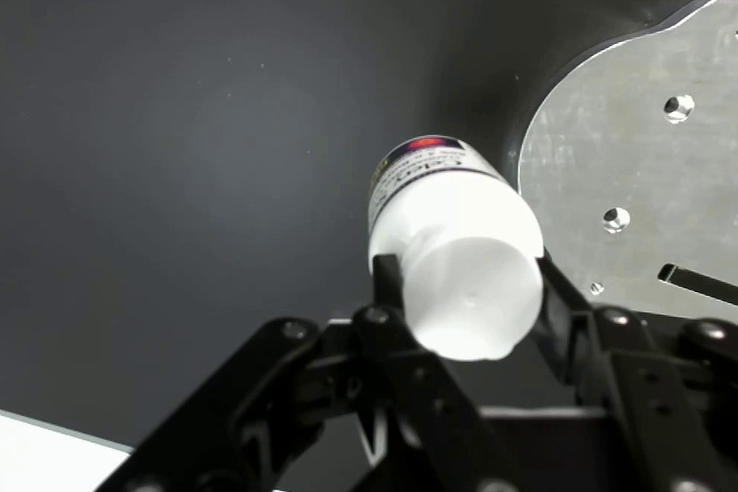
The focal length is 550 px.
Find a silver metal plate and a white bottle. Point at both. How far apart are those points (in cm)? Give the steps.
Silver metal plate: pixel (724, 187), depth ≈ 31.5 cm
White bottle: pixel (451, 220), depth ≈ 15.2 cm
Gap across the image ≈ 18.3 cm
Depth gap = 31.5 − 15.2 = 16.3 cm
Straight-line distance = √(gap across the image² + depth gap²) = √(18.3² + 16.3²) = 24.5 cm
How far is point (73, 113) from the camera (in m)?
0.345
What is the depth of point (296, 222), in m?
0.366
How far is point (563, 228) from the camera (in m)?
0.335
